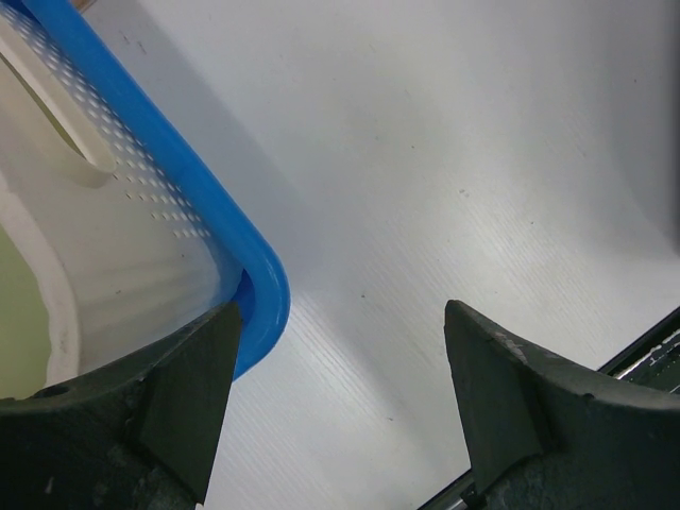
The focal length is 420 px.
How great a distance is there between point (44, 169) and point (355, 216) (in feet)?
0.755

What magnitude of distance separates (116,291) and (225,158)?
0.215 meters

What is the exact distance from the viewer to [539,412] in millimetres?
76

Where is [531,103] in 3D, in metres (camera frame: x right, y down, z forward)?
(0.150, -0.122, 0.333)

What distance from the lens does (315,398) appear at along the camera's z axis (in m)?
0.347

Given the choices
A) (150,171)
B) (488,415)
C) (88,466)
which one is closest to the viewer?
(88,466)

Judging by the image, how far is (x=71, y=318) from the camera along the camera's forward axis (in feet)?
0.377

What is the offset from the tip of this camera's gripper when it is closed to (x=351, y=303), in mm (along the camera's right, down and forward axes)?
(6, 21, 193)

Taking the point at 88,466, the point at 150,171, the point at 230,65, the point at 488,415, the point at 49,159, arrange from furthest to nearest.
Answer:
the point at 230,65 → the point at 150,171 → the point at 49,159 → the point at 488,415 → the point at 88,466

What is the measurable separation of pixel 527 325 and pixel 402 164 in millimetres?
170

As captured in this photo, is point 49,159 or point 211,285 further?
point 211,285

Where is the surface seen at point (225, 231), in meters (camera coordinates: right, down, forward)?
(-0.063, -0.012, 0.217)

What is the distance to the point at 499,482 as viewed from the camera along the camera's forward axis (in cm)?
9.6

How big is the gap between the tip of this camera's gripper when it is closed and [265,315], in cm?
8.4

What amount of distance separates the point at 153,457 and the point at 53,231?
80 mm

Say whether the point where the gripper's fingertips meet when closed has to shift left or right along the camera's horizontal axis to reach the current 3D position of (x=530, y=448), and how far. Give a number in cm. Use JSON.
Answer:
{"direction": "right", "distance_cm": 3.8}

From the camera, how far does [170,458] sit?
8.8 centimetres

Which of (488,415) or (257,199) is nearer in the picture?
(488,415)

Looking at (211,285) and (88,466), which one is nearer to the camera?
(88,466)

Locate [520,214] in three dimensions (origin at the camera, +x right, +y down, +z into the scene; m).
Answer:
(0.142, -0.033, 0.338)

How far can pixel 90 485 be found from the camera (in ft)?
0.210

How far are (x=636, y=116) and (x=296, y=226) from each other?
0.292 meters

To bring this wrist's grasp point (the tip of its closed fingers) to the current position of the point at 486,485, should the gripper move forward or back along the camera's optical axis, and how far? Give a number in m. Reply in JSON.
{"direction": "back", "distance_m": 0.044}

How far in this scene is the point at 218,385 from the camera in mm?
121

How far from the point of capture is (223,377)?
0.127m

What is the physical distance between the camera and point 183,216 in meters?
0.224

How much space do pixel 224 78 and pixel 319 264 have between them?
0.167 m
